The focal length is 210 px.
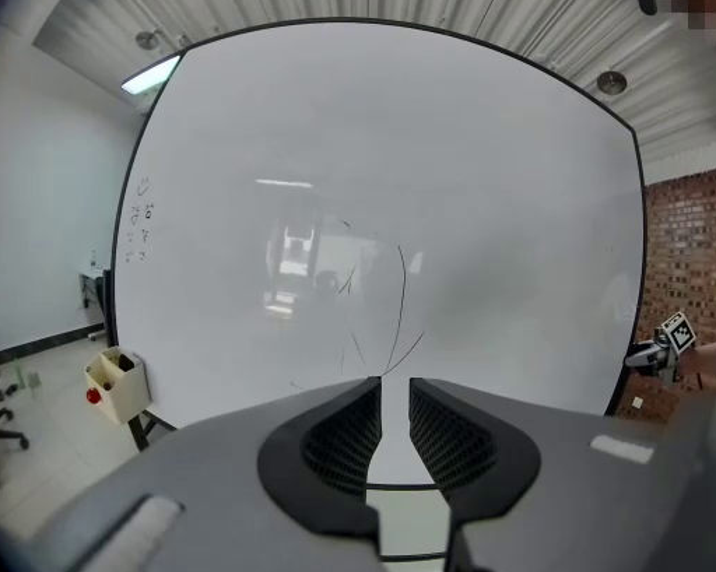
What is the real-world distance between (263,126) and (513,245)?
0.699m

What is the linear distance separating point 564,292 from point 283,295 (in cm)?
70.1

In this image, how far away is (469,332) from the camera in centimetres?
43.3

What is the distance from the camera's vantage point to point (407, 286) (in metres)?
0.447

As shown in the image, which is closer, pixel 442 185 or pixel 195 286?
pixel 442 185

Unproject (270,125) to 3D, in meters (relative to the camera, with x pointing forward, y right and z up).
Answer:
(0.462, -0.242, 0.413)

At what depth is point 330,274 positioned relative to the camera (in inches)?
18.54

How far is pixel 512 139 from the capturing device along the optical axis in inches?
14.77

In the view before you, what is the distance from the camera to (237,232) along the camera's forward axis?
496 mm

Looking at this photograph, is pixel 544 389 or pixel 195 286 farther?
pixel 195 286

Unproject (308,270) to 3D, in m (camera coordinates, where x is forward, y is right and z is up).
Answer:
(0.480, -0.113, 0.035)

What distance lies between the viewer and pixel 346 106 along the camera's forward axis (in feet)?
1.424

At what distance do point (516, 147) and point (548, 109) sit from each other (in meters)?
0.219

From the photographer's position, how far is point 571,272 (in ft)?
1.234

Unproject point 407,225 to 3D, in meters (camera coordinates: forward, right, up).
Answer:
(0.437, 0.105, 0.131)

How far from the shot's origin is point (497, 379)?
429 mm

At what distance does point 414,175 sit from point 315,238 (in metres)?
0.264

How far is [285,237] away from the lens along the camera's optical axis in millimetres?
482

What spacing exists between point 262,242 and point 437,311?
0.435 meters

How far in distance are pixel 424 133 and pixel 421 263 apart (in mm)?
313
